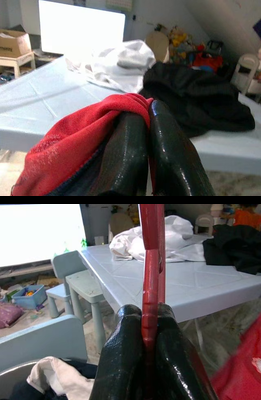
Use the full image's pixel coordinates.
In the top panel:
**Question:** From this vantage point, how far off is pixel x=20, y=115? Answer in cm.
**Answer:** 27.9

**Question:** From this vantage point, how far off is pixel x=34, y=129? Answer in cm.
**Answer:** 25.0

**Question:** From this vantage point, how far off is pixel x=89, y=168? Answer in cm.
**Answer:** 8.2

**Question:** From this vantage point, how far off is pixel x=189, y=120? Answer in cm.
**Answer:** 31.4

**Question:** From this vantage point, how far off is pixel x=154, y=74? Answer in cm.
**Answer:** 37.8

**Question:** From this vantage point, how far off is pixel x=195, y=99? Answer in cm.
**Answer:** 35.2

